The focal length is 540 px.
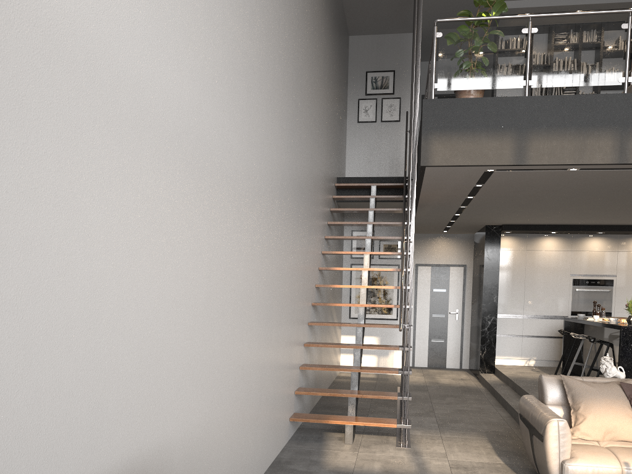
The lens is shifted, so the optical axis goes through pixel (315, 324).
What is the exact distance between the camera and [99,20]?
5.96ft

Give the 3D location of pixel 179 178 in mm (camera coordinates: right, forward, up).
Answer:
(-634, 2519, 685)

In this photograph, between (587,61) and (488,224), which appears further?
(488,224)

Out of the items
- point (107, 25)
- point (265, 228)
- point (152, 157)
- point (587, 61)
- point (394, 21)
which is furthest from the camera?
point (394, 21)

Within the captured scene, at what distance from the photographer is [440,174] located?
210 inches

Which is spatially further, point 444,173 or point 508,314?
point 508,314

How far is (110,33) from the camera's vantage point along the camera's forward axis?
1889 millimetres

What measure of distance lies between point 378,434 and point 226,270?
3016 millimetres

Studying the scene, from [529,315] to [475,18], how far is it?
5.71 meters

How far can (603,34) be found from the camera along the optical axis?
4.75 m

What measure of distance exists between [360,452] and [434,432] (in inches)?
45.3

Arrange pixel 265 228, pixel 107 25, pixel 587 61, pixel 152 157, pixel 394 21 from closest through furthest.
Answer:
pixel 107 25, pixel 152 157, pixel 265 228, pixel 587 61, pixel 394 21

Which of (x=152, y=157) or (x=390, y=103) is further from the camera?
(x=390, y=103)

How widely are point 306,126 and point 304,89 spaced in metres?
0.36

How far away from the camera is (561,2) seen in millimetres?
7943

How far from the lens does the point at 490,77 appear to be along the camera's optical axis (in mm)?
4914

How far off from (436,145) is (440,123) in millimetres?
207

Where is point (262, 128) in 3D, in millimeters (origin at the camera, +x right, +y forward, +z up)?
(-390, 3947, 1439)

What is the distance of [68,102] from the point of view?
5.47 ft

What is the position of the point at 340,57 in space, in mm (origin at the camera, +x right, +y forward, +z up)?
(377, 8350, 4140)

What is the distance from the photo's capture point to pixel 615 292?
919cm

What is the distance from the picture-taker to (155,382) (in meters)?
2.33

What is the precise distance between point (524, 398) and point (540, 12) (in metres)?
6.63
